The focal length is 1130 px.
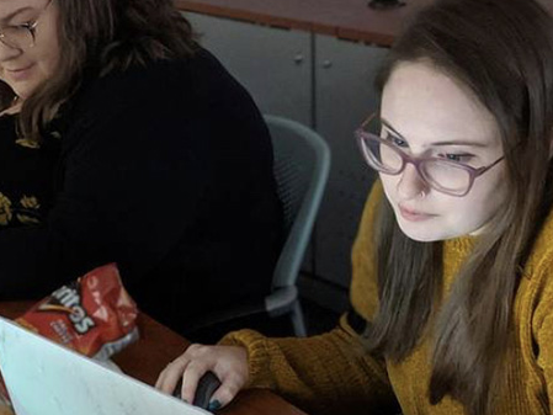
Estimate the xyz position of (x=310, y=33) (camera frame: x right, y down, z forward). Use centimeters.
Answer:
(9, -45, 298)

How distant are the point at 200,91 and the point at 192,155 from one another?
10 cm

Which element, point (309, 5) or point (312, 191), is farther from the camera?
point (309, 5)

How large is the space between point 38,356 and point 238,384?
1.34 feet

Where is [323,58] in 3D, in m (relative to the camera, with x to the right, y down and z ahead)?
(0.12, -0.39, 2.96)

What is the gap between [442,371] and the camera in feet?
4.05

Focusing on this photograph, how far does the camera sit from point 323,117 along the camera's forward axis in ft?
9.79

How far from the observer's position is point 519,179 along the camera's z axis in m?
1.10

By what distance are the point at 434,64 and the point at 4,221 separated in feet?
2.70

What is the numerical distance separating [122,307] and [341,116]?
168cm

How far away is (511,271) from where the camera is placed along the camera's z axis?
1146mm

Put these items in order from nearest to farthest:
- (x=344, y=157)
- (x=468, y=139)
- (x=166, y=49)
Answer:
(x=468, y=139)
(x=166, y=49)
(x=344, y=157)

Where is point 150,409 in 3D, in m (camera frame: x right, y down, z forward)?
(-0.08, 0.13, 0.75)

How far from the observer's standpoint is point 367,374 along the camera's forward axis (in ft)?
4.65

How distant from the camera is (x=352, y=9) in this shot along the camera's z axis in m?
3.16

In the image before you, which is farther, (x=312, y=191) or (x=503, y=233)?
(x=312, y=191)

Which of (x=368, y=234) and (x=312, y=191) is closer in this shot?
(x=368, y=234)

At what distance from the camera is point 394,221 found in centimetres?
132

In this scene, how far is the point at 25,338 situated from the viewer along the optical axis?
86cm

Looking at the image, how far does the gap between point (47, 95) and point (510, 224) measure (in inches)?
28.8

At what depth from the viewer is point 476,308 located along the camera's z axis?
1181mm

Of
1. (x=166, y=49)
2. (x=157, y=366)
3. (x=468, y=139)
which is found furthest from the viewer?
(x=166, y=49)

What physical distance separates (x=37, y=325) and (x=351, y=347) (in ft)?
1.28
